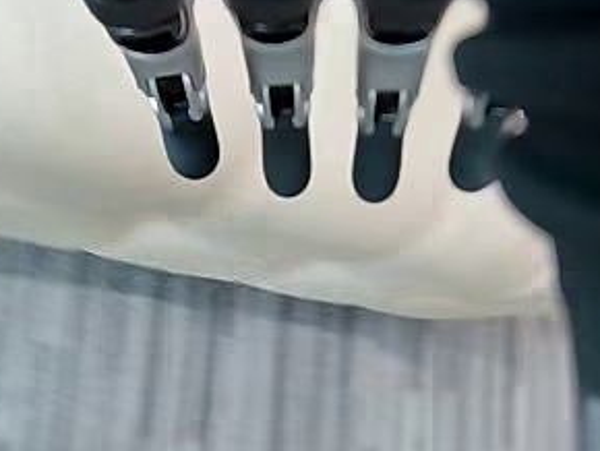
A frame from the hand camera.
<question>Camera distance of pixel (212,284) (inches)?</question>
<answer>30.3</answer>
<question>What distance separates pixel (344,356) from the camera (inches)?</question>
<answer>34.6</answer>
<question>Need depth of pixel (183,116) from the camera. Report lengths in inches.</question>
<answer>6.7</answer>
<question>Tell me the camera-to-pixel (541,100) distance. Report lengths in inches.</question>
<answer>2.3</answer>
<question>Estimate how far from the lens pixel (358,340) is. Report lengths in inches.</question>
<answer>35.3</answer>
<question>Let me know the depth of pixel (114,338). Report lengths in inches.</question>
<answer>27.2</answer>
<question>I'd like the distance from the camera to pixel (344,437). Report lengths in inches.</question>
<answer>33.9</answer>
